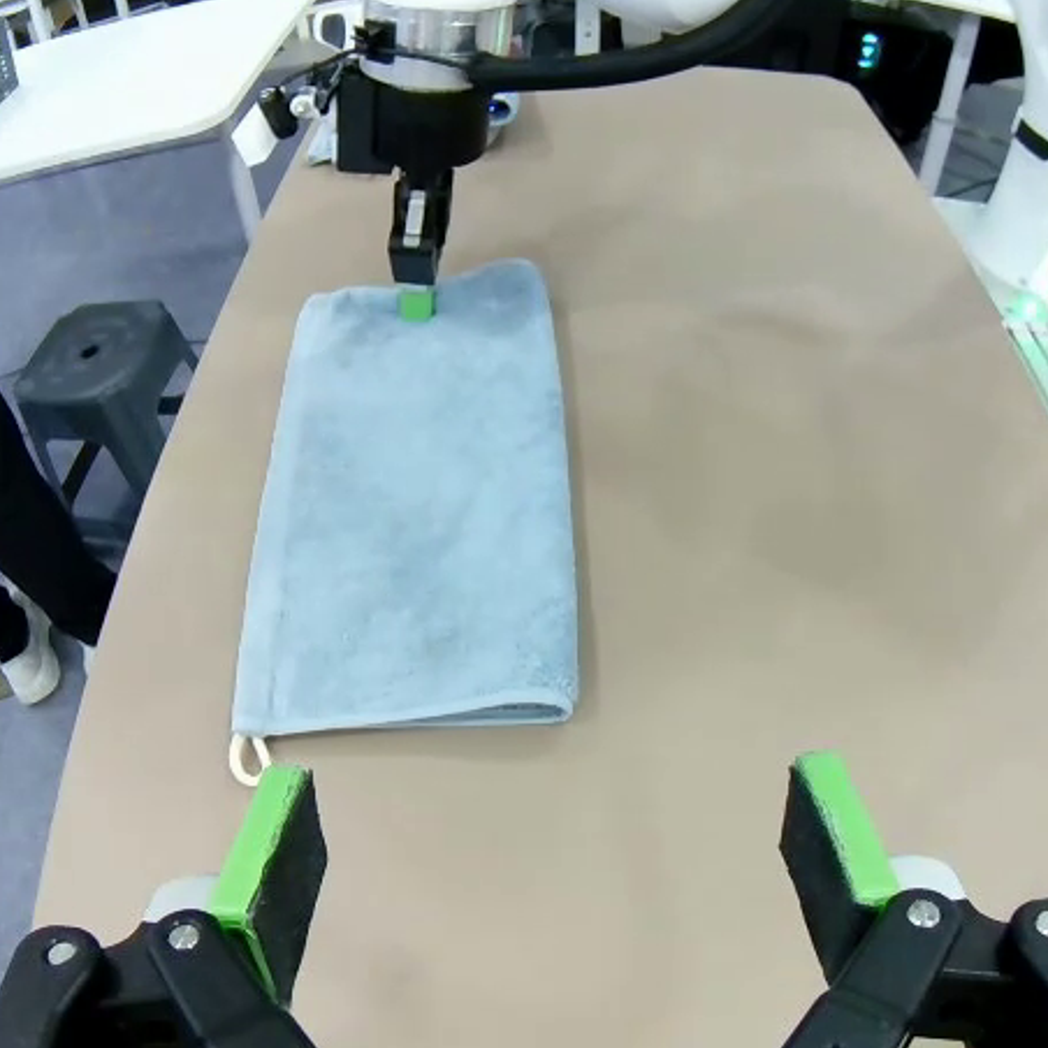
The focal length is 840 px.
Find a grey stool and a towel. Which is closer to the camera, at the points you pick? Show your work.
Grey stool: at (93, 383), depth ≈ 123.1 cm
Towel: at (411, 569), depth ≈ 44.5 cm
Depths: 44.5 < 123.1
Closer to the camera: towel
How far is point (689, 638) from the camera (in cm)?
41.9
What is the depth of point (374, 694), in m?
0.40
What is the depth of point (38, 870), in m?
1.18
